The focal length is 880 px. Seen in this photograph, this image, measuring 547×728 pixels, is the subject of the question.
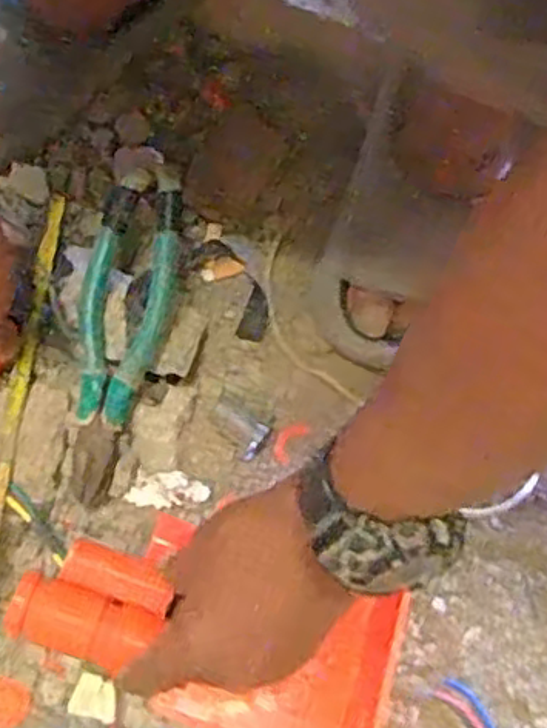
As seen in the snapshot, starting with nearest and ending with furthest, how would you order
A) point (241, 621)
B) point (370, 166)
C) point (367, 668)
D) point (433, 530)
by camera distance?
point (433, 530)
point (241, 621)
point (367, 668)
point (370, 166)

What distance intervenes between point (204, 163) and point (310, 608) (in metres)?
0.342

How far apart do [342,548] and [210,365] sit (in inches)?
9.93

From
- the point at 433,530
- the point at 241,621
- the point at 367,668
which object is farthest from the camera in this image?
the point at 367,668

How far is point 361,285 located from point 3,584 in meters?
0.303

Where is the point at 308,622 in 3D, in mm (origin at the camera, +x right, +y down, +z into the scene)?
(17, 124, 428)

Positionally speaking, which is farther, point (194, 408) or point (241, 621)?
point (194, 408)

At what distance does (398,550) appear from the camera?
0.355 meters

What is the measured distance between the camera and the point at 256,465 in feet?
1.896

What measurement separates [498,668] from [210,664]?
231mm

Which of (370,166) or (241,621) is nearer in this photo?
(241,621)

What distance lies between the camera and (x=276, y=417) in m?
0.587

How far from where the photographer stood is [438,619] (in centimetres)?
57.0

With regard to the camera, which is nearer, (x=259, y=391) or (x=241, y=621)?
(x=241, y=621)

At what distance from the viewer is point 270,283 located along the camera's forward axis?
0.612 metres

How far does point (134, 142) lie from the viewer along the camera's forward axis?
2.057ft

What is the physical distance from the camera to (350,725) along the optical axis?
53.0 cm

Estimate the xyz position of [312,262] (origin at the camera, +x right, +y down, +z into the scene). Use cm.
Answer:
(2.7, -7.1, 61.1)

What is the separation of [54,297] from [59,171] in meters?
0.098

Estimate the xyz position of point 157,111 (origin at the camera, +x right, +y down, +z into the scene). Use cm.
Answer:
(-8.4, -18.3, 63.0)

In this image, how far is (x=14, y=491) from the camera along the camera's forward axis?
54.3cm

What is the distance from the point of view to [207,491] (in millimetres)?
568

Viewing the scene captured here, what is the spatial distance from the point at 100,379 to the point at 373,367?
18.2cm
